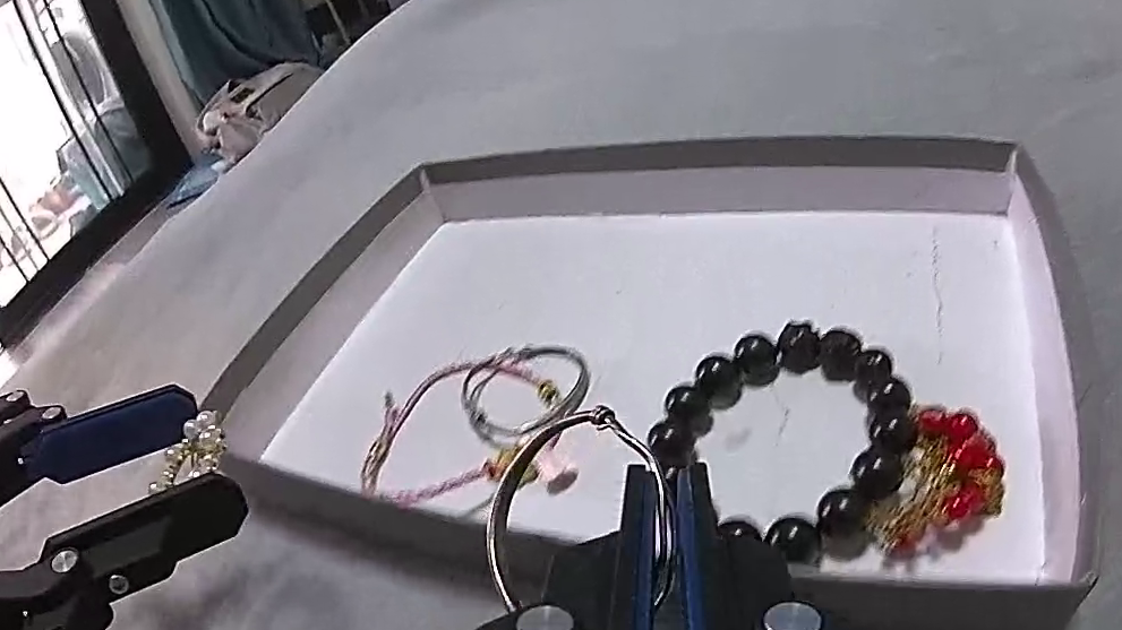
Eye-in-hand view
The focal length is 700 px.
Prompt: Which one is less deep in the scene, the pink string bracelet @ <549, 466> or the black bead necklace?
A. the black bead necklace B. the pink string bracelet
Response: A

